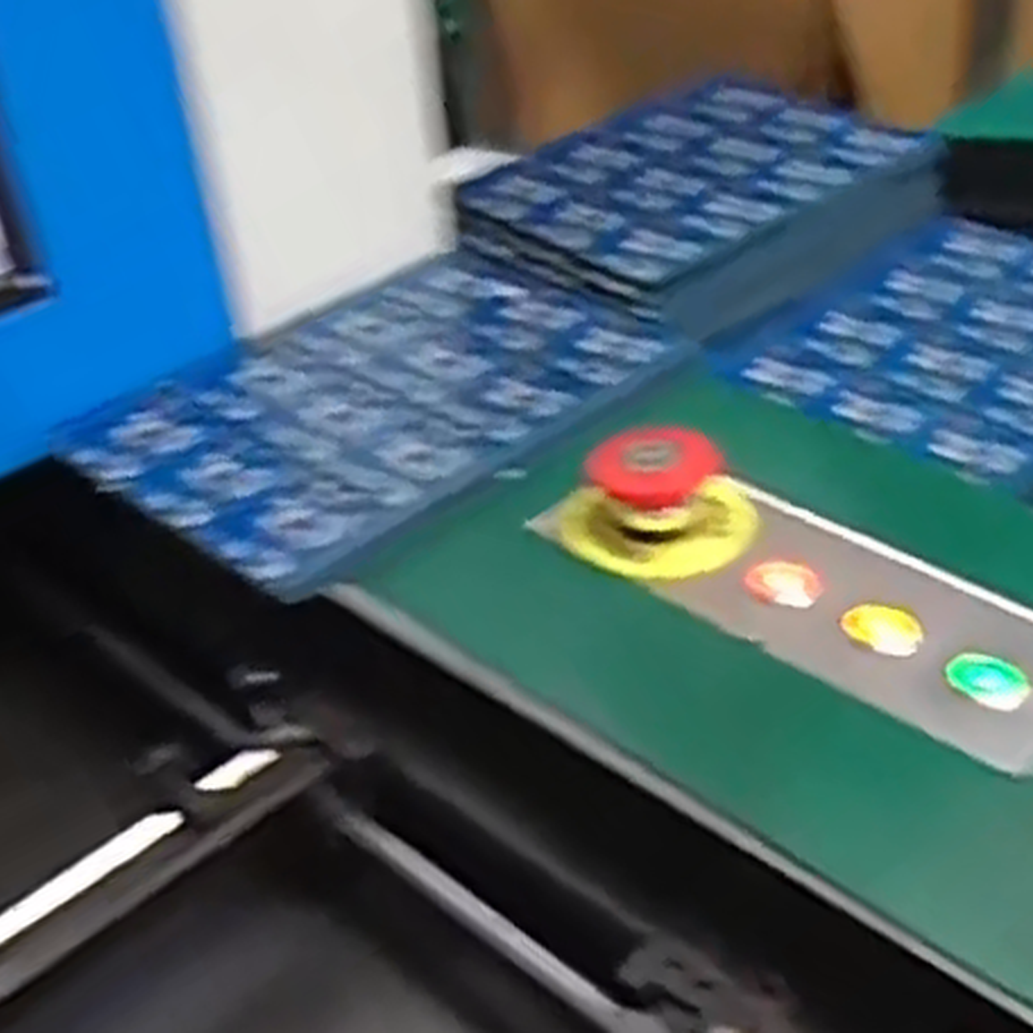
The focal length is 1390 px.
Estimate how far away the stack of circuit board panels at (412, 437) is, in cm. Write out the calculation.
Edges: (63, 453), (689, 343)
True size ≈ 23.0 cm
Apparent size = √((689 − 63)² + (453 − 343)²) = 636 px
Distance from the camera = focal length × true size / apparent size = 1390 × 23.0 / 636 = 50.3 cm
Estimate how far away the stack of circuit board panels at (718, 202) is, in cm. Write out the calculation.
Edges: (456, 208), (941, 147)
True size ≈ 22.3 cm
Apparent size = √((941 − 456)² + (208 − 147)²) = 489 px
Distance from the camera = focal length × true size / apparent size = 1390 × 22.3 / 489 = 63.4 cm
